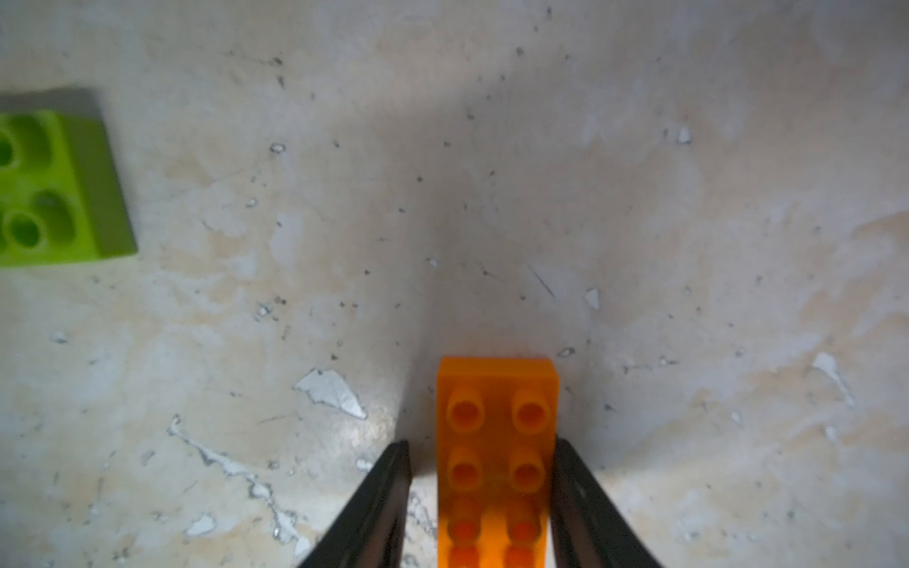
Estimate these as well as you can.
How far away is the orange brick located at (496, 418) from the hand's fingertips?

2.9 centimetres

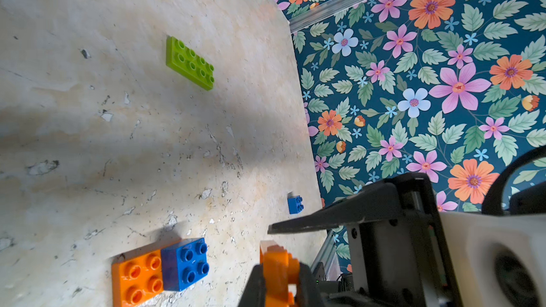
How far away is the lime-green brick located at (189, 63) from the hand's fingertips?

23.9 centimetres

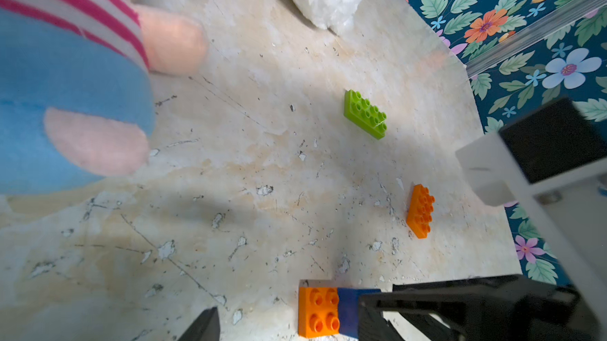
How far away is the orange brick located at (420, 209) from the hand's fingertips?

25.9 centimetres

